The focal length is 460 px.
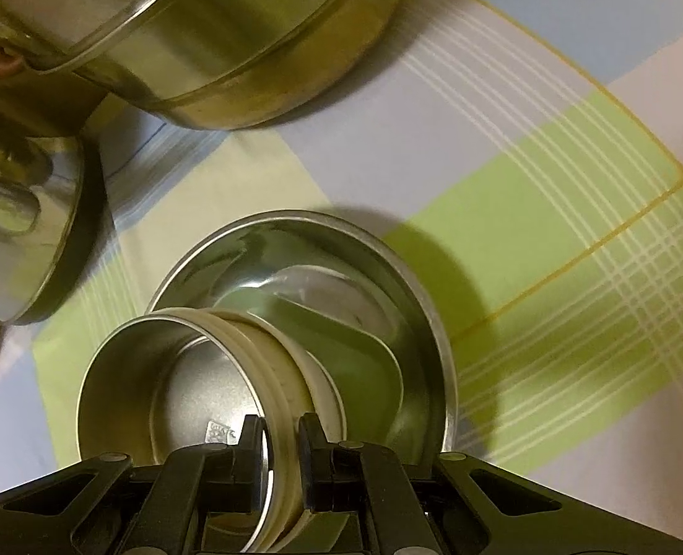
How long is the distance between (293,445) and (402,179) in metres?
0.184

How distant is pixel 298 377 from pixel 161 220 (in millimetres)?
254

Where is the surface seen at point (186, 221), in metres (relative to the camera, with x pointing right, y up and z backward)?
(-0.118, 0.044, -0.341)

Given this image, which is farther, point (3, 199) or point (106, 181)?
point (106, 181)

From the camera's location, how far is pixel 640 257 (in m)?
0.201

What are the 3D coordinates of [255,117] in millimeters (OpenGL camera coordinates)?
(-55, 108, -295)

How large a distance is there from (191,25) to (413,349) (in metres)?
0.202

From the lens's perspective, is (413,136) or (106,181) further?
(106,181)

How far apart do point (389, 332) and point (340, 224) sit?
0.197 ft

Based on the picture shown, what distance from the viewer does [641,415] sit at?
0.184 m

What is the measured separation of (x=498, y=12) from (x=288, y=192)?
0.636 feet

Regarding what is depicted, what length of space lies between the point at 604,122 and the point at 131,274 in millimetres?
362

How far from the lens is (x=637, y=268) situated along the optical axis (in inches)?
7.92

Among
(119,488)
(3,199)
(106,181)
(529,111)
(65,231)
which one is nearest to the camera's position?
(119,488)

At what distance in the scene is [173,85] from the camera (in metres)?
0.252

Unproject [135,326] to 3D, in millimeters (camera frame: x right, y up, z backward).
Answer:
(-77, -18, -162)

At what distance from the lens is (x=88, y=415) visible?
0.558 feet

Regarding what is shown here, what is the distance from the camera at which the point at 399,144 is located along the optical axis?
0.276 metres

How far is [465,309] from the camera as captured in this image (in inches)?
9.32

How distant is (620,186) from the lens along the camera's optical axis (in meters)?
0.213

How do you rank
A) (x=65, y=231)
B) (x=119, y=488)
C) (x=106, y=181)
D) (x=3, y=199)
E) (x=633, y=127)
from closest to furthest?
(x=119, y=488)
(x=633, y=127)
(x=3, y=199)
(x=65, y=231)
(x=106, y=181)

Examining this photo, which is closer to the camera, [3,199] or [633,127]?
[633,127]

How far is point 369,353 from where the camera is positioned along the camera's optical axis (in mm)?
238
